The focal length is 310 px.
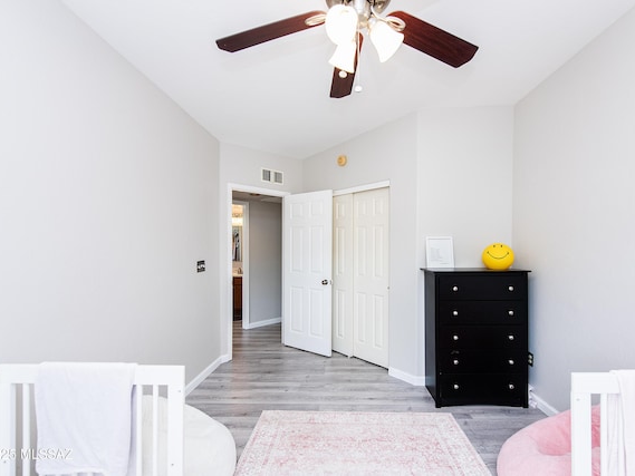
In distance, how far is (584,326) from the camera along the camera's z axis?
199 cm

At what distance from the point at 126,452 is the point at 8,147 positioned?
127 cm

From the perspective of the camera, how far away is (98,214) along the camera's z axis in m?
1.83

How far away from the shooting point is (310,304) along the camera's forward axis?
12.6 feet

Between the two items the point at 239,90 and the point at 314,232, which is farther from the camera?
the point at 314,232

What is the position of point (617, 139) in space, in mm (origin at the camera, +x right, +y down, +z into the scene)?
(1755, -573, 1731)

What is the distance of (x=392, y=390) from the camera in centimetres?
280

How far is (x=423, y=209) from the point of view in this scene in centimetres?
287

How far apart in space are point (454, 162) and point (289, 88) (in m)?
1.63

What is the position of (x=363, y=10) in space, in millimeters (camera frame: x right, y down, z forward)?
(197, -963, 1310)

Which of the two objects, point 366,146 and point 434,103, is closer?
point 434,103

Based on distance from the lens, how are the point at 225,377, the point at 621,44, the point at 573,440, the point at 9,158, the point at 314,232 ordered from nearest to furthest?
1. the point at 573,440
2. the point at 9,158
3. the point at 621,44
4. the point at 225,377
5. the point at 314,232

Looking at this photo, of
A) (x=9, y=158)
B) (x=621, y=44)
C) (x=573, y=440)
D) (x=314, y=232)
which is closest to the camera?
(x=573, y=440)

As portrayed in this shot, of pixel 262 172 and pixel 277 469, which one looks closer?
pixel 277 469

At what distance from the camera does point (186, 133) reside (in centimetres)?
287

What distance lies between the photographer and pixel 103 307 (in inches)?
73.2

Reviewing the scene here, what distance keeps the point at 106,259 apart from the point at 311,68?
1.77m

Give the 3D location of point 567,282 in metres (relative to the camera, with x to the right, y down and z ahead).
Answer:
(1.79, 0.32, 2.13)

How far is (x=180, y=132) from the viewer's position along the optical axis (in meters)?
2.75

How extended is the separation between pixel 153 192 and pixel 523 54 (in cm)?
276

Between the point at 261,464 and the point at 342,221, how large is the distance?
102 inches

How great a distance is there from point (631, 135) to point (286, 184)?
11.0 ft

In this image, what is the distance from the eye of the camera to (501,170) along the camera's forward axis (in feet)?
9.23
